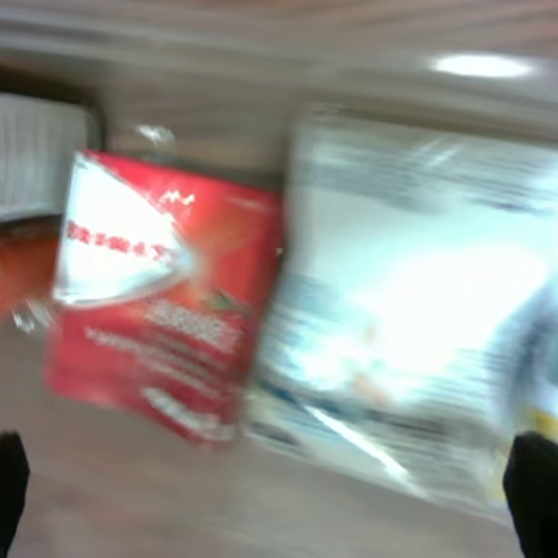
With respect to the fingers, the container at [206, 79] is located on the left.
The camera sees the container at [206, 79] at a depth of eighteen centimetres.
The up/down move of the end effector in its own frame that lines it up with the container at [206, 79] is six centimetres up.
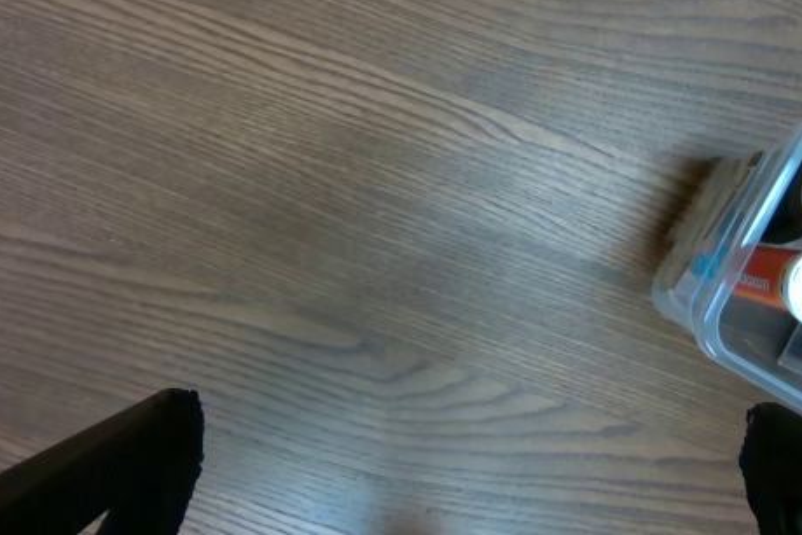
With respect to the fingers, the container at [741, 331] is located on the right.
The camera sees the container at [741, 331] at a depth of thirty-seven centimetres.
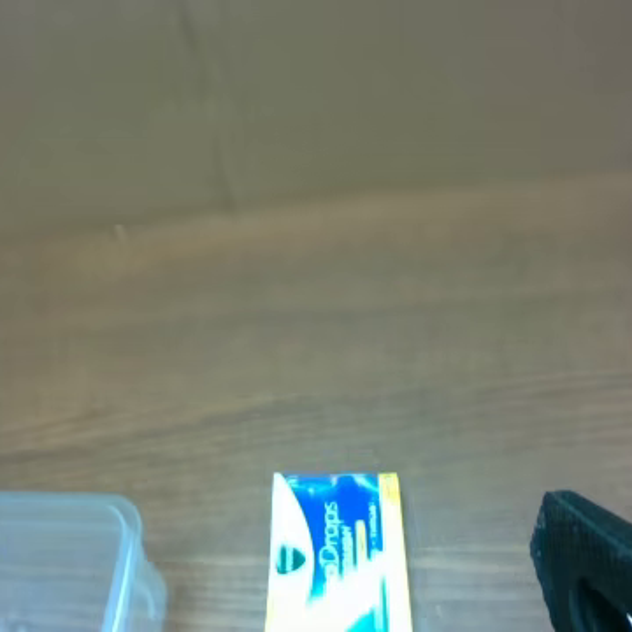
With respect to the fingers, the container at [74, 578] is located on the left.
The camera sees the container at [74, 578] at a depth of thirty-eight centimetres.
